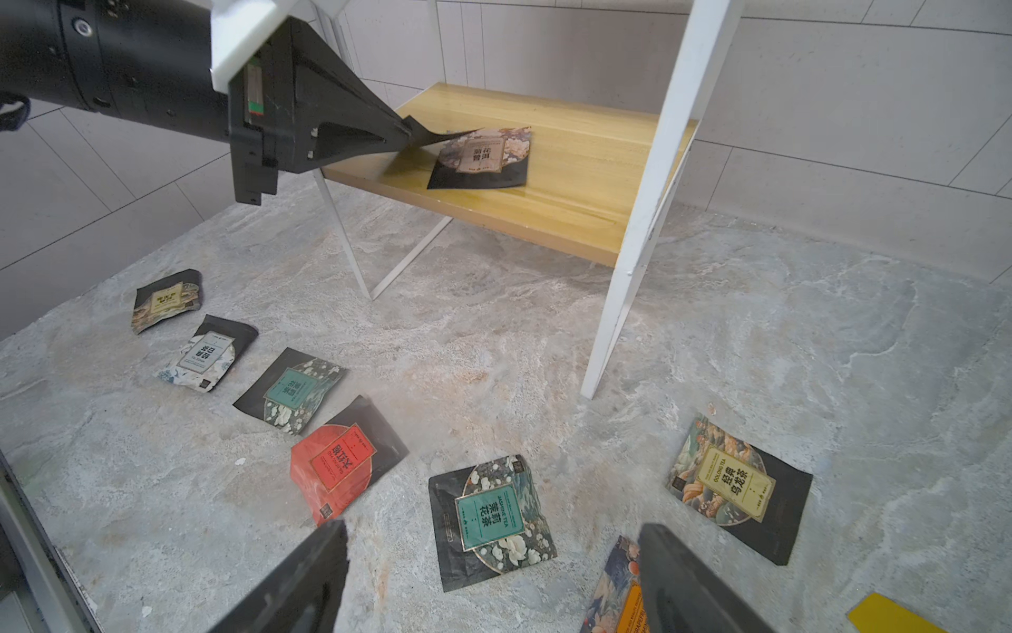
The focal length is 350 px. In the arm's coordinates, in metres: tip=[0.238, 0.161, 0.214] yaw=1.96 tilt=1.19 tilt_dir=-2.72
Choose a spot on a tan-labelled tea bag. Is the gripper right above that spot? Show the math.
Tan-labelled tea bag: at (481, 156)
Spot straight below the gripper: (516, 622)
Gap right in the image ≈ -0.013 m
Gap up in the image ≈ 0.285 m
Image right, in the arm's axes = (cos(yaw), sin(yaw)) = (cos(1.96), sin(1.96)) = (-0.379, 0.925)
Image up, in the arm's axes = (-sin(yaw), cos(yaw)) = (-0.925, -0.379)
Move = gap right × image right + gap up × image up = -0.013 × (-0.379, 0.925) + 0.285 × (-0.925, -0.379) = (-0.259, -0.120) m
Goal = tip + move = (0.238, 0.161) + (-0.259, -0.120) = (-0.021, 0.041) m
Length of the move = √((-0.259)² + (-0.120)²) = 0.285 m
Lined up (within 0.02 m)? 0.285 ≥ 0.02, so no
